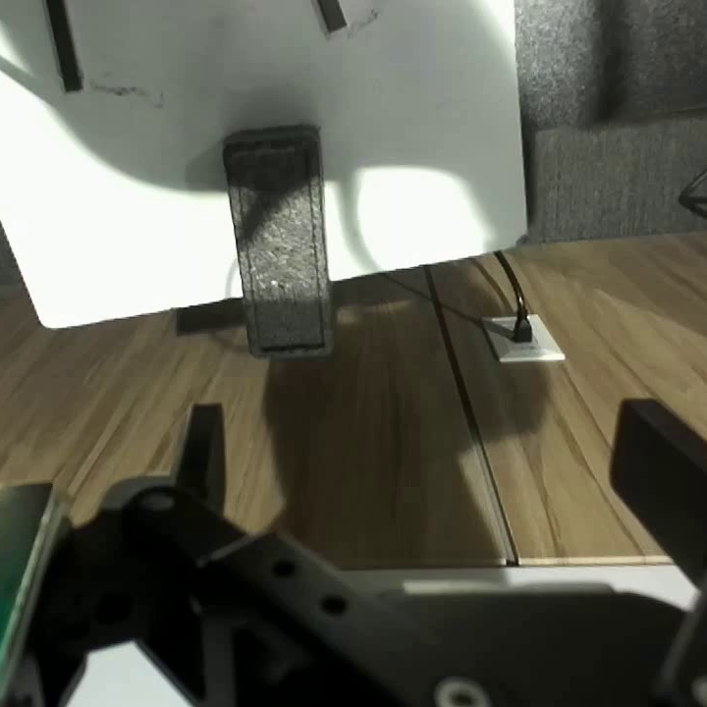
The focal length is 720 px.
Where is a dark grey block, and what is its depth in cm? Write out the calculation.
Location: (284, 254)
Endpoints: (269, 126), (289, 357)
Apparent size = √((289 − 269)² + (357 − 126)²) = 232 px
Real size ≈ 12.6 cm
Distance from the camera = focal length × real size ÷ apparent size = 720 × 12.6 ÷ 232 = 39.1 cm
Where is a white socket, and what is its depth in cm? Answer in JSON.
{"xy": [529, 352], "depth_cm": 96.1}
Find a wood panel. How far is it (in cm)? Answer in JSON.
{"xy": [136, 422], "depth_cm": 90.2}
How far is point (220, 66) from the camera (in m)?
0.380
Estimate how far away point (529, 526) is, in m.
0.650
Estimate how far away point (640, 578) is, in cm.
58.1
